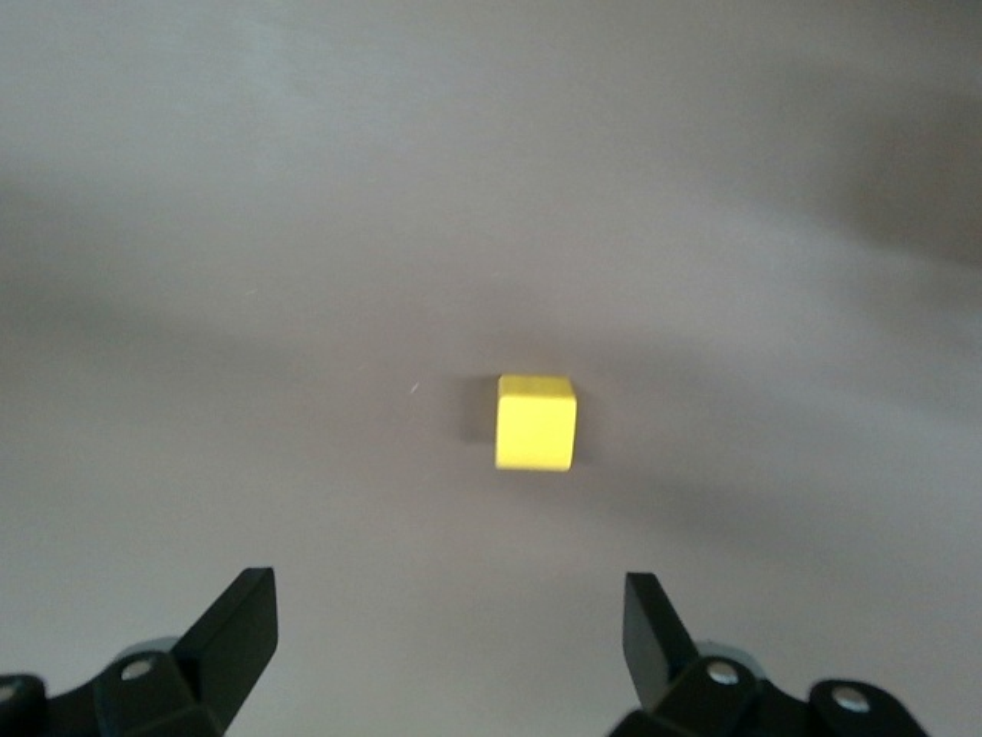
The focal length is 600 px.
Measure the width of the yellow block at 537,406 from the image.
Around 4.9 centimeters, I'd say.
